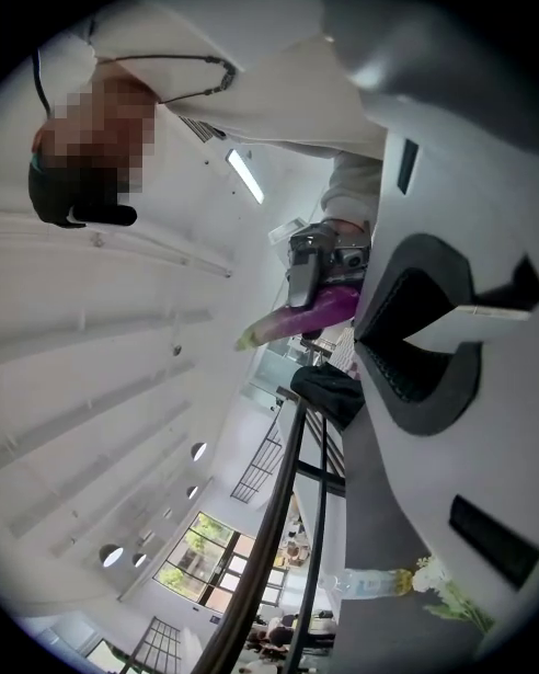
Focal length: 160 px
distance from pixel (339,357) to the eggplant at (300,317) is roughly 186 centimeters
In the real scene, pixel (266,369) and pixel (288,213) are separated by 465 centimeters, point to point.
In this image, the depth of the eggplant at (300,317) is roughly 18 centimeters.
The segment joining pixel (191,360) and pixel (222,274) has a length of 235 centimeters.
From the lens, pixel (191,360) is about 414 centimeters away.
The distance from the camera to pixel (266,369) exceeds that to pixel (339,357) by 384 centimeters.
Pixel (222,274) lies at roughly 335 centimeters from the camera.
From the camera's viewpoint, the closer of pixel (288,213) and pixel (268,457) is pixel (288,213).
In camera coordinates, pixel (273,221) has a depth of 326 centimeters.
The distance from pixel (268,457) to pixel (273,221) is 637 centimeters.
